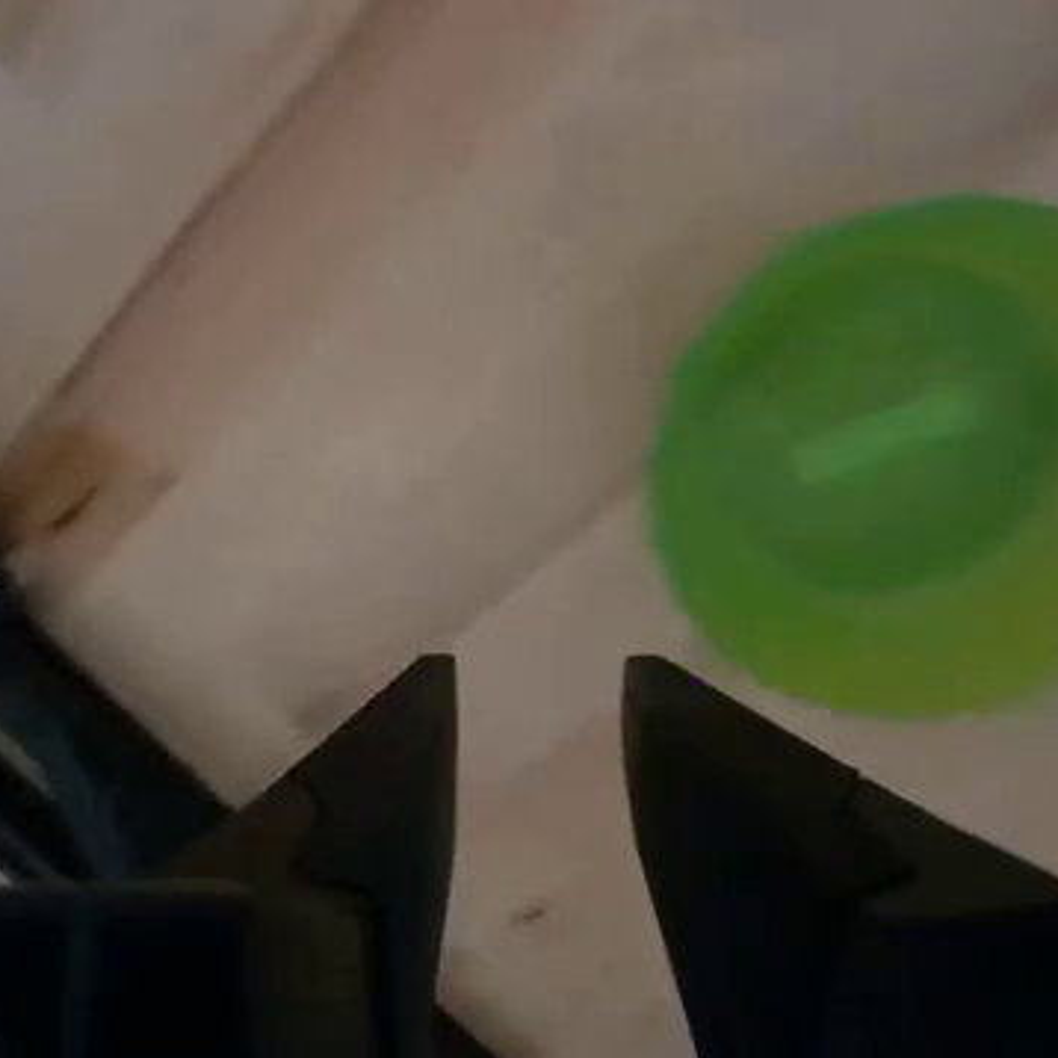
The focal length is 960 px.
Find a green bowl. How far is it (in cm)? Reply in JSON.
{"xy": [935, 474], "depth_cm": 26.0}
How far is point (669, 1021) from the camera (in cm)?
34.1
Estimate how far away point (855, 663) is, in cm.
28.2
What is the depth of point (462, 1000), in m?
0.350
